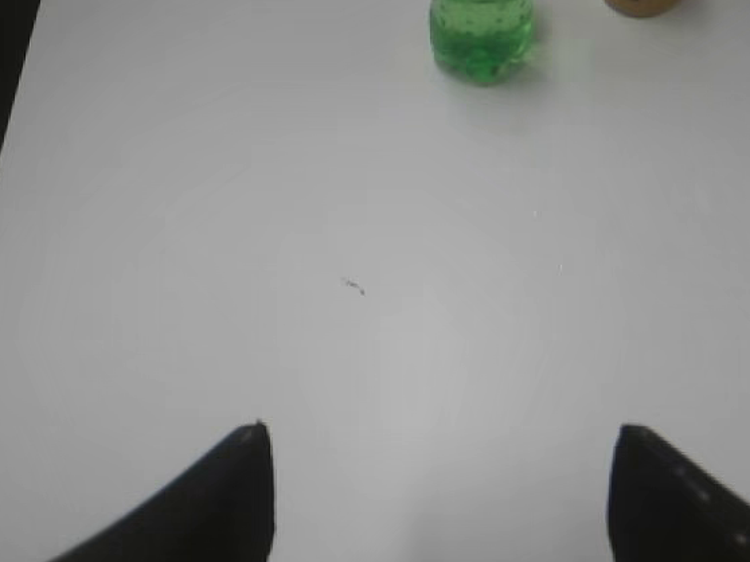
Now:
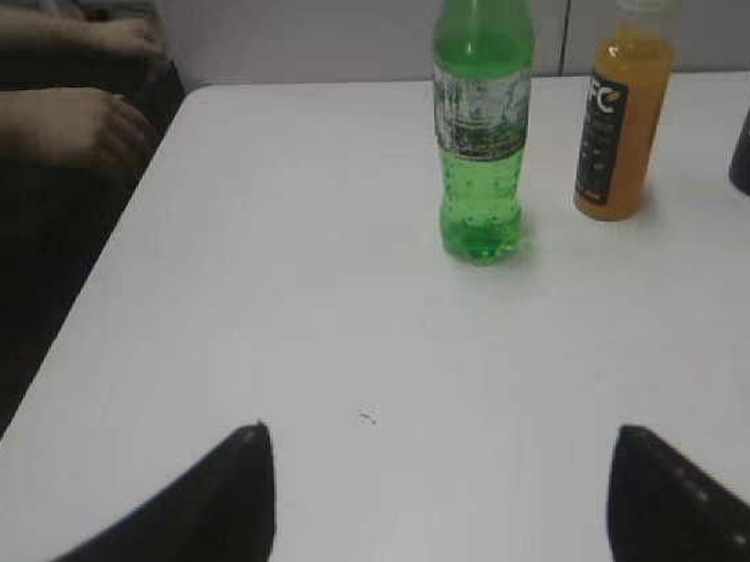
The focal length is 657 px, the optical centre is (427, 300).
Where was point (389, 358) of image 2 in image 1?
[374, 214]
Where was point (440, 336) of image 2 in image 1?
[432, 186]
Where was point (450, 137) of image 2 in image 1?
out of view
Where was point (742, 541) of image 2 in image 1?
on the gripper
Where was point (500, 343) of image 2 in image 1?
[500, 194]
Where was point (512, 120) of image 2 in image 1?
out of view
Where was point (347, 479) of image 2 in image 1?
[334, 359]
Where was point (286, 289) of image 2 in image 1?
[252, 122]
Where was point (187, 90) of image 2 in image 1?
out of view
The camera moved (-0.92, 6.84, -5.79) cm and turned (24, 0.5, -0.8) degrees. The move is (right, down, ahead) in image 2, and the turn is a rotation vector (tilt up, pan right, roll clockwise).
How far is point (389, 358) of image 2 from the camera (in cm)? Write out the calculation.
In image 1: (374, 214)
Lens distortion: small
Corrected for the turn = (374, 214) rotated by (-24, -0.5, 0.8) degrees = (365, 494)
Disparity in y = 494 − 358 = 136 px
Pixels from centre = 494 − 300 = 194 px
Depth = (focal length × move down − pixels from centre × move ahead) ÷ disparity = (657 × 6.84 − 194 × (-5.79)) ÷ 136 = (4493.88 − (-1123.26)) ÷ 136 = 5617.14 ÷ 136 = 41.3 cm
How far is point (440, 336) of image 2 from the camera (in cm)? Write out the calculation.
In image 1: (432, 186)
Lens distortion: small
Corrected for the turn = (432, 186) rotated by (-24, -0.5, 0.8) degrees = (426, 466)
Disparity in y = 466 − 336 = 130 px
Pixels from centre = 466 − 300 = 166 px
Depth = (focal length × move down − pixels from centre × move ahead) ÷ disparity = (657 × 6.84 − 166 × (-5.79)) ÷ 130 = (4493.88 − (-961.14)) ÷ 130 = 5455.02 ÷ 130 = 42.0 cm
